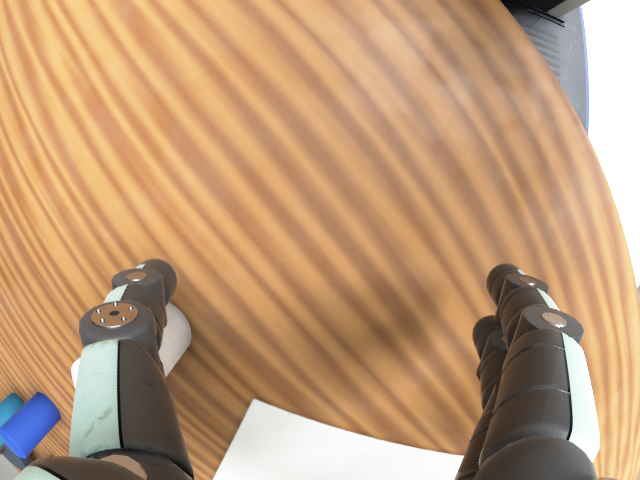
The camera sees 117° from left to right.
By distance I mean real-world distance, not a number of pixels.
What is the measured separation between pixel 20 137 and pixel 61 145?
7.3 cm

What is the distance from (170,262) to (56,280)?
0.482ft

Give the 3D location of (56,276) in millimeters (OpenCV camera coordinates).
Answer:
(-254, 35, 227)

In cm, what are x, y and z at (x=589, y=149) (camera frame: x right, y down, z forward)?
(21.5, -7.2, 17.8)

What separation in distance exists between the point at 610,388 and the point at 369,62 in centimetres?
44.3

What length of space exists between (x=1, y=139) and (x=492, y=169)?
0.455 metres

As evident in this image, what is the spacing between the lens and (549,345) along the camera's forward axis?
0.064m

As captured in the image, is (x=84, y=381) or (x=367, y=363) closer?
(x=84, y=381)

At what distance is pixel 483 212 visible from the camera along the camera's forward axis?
196mm

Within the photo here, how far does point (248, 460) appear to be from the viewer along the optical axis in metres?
0.265

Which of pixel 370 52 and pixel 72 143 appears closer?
pixel 370 52

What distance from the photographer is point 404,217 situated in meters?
0.200

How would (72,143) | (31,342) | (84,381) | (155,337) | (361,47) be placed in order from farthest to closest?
(31,342) → (72,143) → (361,47) → (155,337) → (84,381)

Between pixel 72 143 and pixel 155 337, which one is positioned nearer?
pixel 155 337

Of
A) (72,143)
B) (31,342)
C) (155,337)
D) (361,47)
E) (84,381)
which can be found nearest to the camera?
(84,381)

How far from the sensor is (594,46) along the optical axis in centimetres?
72.6

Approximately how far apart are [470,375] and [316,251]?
17.1 centimetres

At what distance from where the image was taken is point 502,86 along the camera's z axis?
0.569ft

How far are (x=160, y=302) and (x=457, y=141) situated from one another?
193 millimetres

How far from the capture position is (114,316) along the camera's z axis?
83 mm

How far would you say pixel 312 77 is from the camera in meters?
0.180

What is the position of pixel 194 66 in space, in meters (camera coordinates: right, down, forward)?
(-0.086, -0.118, 0.180)

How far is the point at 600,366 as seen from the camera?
0.227 m
